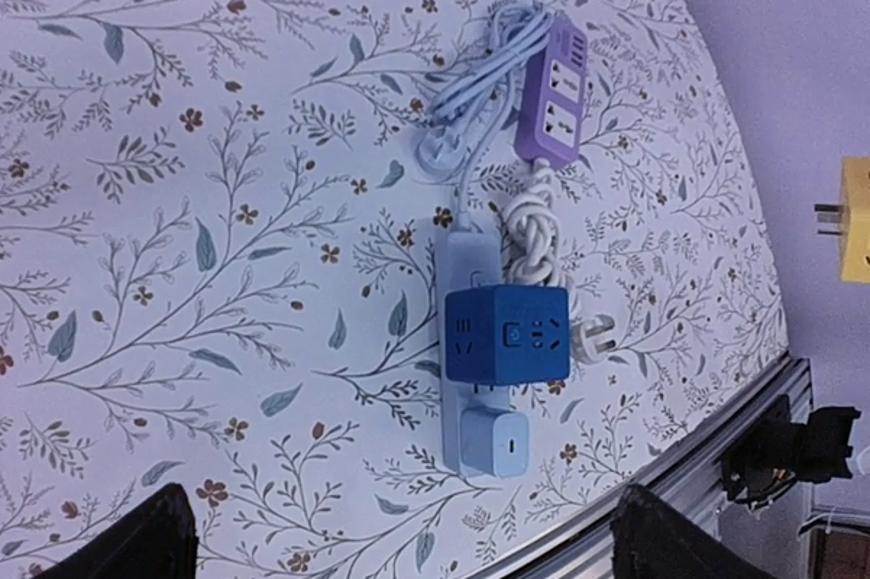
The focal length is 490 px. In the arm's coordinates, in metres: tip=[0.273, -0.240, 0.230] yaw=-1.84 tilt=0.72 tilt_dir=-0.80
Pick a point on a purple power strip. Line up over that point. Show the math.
Purple power strip: at (556, 73)
Going straight down, the gripper lands at: (259, 404)
Gap right in the picture ≈ 0.236 m
Gap up in the picture ≈ 0.279 m
Picture right, in the arm's axes = (cos(yaw), sin(yaw)) = (cos(-1.84), sin(-1.84)) = (-0.266, -0.964)
Picture up, in the arm's axes = (-sin(yaw), cos(yaw)) = (0.964, -0.266)
Move = gap right · picture right + gap up · picture up = 0.236 · (-0.266, -0.964) + 0.279 · (0.964, -0.266) = (0.206, -0.302) m
Target = tip + move = (0.273, -0.240) + (0.206, -0.302) = (0.479, -0.542) m
Distance to move = √(0.206² + (-0.302)²) = 0.366 m
Lined up before the move (within 0.02 m)? 0.366 ≥ 0.02, so no
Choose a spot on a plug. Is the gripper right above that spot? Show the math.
Plug: at (508, 332)
Going straight down, the gripper lands at: (259, 404)
Gap right in the picture ≈ 0.126 m
Gap up in the picture ≈ 0.046 m
Picture right, in the arm's axes = (cos(yaw), sin(yaw)) = (cos(-1.84), sin(-1.84)) = (-0.266, -0.964)
Picture up, in the arm's axes = (-sin(yaw), cos(yaw)) = (0.964, -0.266)
Move = gap right · picture right + gap up · picture up = 0.126 · (-0.266, -0.964) + 0.046 · (0.964, -0.266) = (0.011, -0.134) m
Target = tip + move = (0.273, -0.240) + (0.011, -0.134) = (0.284, -0.374) m
Distance to move = √(0.011² + (-0.134)²) = 0.134 m
Lined up (within 0.02 m)? 0.134 ≥ 0.02, so no
